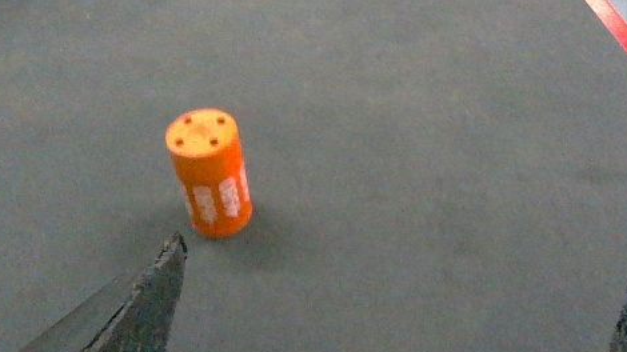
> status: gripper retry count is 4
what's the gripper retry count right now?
the gripper retry count is 4.
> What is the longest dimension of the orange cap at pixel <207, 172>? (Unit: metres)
~0.092 m
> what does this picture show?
an orange cylinder with small dark dots on its top stands on a plain dark grey surface, with dark gripper parts at the bottom edge.
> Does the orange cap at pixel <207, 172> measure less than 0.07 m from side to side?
yes
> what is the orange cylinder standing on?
it's standing on a dark grey surface.
